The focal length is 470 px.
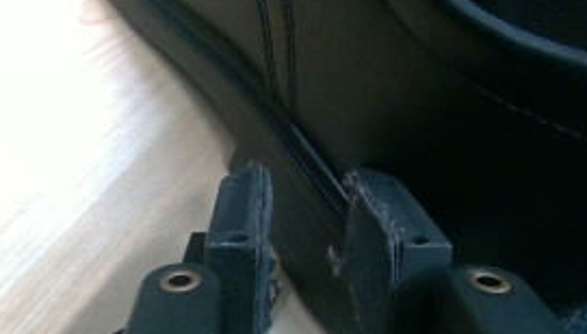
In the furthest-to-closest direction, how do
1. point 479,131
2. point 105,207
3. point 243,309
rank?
point 105,207 > point 479,131 > point 243,309

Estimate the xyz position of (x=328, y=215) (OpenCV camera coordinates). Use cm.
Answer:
(0.8, 1.2, 11.2)

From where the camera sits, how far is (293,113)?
0.12m

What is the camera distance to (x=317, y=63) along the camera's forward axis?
10.3cm

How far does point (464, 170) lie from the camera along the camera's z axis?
9.1cm

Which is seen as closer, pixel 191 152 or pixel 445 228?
pixel 445 228

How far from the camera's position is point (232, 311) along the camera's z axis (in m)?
0.08

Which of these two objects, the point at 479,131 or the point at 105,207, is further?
the point at 105,207

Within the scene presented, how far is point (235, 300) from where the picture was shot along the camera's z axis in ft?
0.25

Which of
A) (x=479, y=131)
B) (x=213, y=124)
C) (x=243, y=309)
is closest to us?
(x=243, y=309)

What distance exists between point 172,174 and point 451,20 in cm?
9.0

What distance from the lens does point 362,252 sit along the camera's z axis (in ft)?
0.30

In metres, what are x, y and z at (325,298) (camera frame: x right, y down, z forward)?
(0.008, 0.032, 0.115)

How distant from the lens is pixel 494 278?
0.07 meters

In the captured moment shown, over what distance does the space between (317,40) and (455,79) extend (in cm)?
3.0

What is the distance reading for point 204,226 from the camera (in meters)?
0.13

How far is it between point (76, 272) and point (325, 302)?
63 millimetres

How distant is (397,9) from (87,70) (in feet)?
0.34

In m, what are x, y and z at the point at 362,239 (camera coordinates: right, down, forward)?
(0.013, 0.014, 0.091)

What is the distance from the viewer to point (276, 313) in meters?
0.12

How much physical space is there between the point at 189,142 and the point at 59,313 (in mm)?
64

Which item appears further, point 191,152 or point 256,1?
point 191,152

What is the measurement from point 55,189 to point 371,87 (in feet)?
0.28
